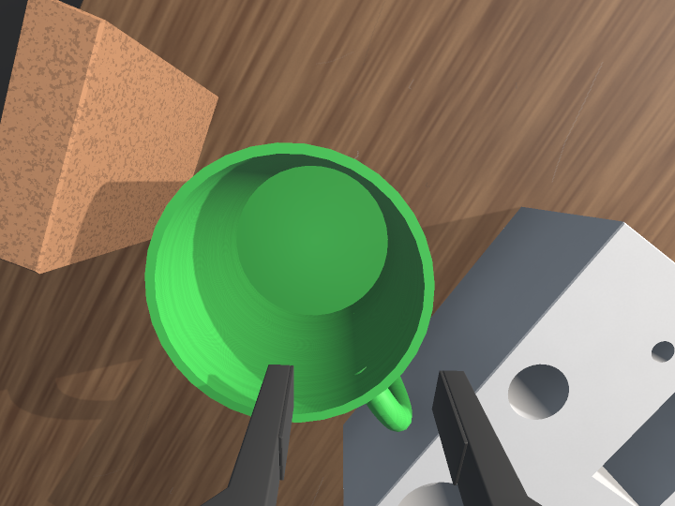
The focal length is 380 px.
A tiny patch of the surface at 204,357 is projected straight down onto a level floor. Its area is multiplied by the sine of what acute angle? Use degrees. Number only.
0

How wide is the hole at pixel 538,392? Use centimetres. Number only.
2.3

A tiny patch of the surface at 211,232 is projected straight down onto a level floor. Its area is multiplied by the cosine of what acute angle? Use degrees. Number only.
90

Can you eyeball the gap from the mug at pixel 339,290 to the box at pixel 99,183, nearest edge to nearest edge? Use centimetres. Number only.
2.8

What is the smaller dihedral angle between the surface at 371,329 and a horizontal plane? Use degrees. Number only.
90

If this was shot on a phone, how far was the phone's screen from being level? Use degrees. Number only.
11

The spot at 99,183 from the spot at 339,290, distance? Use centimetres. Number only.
12.5

